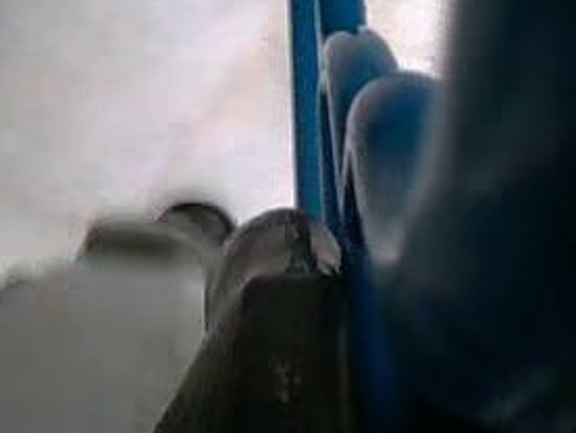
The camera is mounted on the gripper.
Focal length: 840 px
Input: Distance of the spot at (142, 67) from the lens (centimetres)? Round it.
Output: 61
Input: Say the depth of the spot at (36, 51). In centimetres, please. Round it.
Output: 60
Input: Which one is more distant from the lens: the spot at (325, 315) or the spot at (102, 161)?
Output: spot at (102, 161)
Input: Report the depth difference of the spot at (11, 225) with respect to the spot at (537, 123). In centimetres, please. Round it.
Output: 54
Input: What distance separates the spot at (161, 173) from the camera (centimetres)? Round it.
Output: 62
